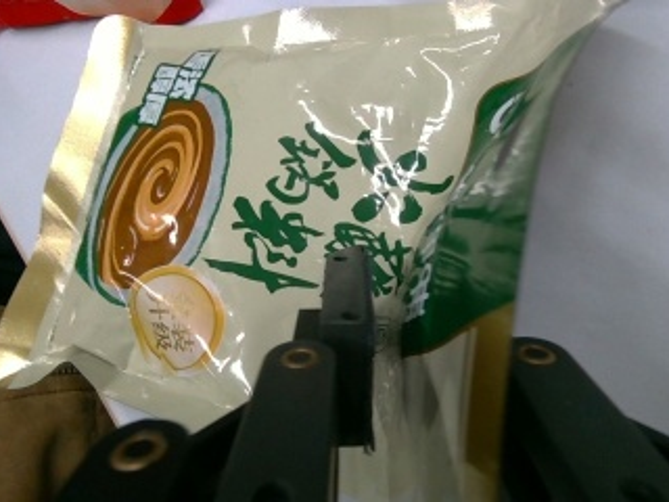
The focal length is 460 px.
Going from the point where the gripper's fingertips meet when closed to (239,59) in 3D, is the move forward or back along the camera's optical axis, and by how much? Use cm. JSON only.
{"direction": "forward", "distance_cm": 3.1}

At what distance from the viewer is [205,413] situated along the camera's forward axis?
4.75 inches

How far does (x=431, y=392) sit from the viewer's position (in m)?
0.069

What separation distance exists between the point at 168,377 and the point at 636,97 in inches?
5.41

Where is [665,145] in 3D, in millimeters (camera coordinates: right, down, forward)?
(75, -24, 99)

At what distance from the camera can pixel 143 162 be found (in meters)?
0.138

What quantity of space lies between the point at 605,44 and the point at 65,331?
16.5 centimetres

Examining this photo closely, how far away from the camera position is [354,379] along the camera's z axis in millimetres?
73

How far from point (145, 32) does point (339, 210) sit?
4.29 inches

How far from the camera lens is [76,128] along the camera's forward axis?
153 mm

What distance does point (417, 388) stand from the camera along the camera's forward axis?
0.247 ft

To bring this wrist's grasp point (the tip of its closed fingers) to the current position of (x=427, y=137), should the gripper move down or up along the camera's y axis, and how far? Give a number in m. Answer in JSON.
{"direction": "up", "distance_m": 0.037}

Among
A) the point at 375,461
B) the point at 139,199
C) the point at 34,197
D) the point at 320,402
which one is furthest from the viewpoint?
the point at 34,197

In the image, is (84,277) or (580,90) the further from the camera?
(84,277)

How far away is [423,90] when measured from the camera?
12.7 centimetres

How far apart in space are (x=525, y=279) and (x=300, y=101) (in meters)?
0.077

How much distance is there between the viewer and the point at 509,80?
10.4cm

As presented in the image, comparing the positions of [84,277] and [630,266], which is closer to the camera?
[630,266]

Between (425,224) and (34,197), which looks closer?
(425,224)

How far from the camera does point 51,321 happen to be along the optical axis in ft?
0.456

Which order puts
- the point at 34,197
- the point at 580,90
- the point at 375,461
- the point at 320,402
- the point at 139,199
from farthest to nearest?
the point at 34,197 → the point at 139,199 → the point at 580,90 → the point at 375,461 → the point at 320,402

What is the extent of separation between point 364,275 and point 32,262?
11.9cm

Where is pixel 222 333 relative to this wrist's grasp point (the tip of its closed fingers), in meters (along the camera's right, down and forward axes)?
(-0.042, 0.015, 0.005)

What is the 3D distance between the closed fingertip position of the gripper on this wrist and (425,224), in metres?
0.016

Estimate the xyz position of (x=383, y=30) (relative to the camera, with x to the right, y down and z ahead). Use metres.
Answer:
(0.015, -0.067, 0.137)

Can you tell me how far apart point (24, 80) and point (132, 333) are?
150mm

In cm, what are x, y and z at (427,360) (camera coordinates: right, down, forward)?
(1.5, 1.7, 7.1)
